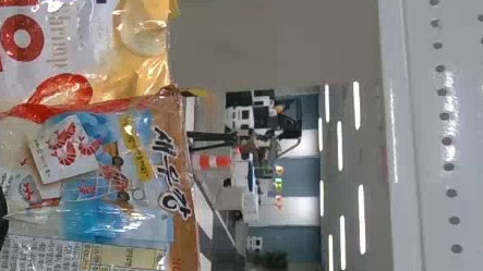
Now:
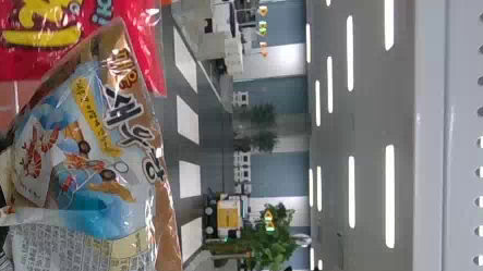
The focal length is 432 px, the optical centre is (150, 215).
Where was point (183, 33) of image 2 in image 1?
[203, 186]
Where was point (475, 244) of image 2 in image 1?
out of view
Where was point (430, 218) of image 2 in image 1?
out of view
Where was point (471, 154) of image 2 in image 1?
out of view
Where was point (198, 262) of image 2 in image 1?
out of view
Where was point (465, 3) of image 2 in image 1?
out of view
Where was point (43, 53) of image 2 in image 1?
out of view
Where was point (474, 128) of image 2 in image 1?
out of view
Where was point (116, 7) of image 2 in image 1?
out of view
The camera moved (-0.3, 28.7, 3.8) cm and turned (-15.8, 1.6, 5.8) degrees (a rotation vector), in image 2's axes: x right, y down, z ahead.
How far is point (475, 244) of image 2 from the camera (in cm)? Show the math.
Same point in image 1: out of view, so can't triangulate
Depth ≈ 22.6 cm
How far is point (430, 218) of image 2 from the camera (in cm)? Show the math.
Same point in image 1: out of view, so can't triangulate
Depth ≈ 23.2 cm
